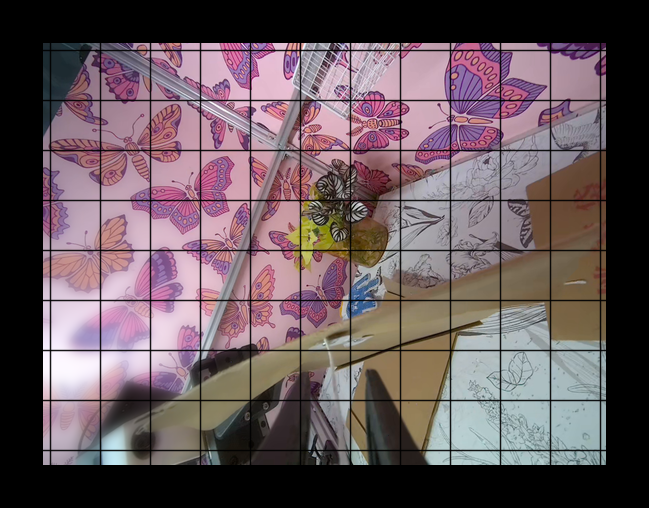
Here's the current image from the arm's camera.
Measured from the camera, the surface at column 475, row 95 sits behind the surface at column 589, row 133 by 3.5 in.
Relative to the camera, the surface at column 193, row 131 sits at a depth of 29.6 in.
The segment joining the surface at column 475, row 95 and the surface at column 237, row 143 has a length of 26.7 in.
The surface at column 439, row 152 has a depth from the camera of 23.0 in.
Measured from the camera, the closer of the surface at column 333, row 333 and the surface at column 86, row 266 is the surface at column 333, row 333.
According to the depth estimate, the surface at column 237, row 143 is 31.2 in from the camera.
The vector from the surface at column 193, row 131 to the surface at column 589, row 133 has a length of 36.2 in.
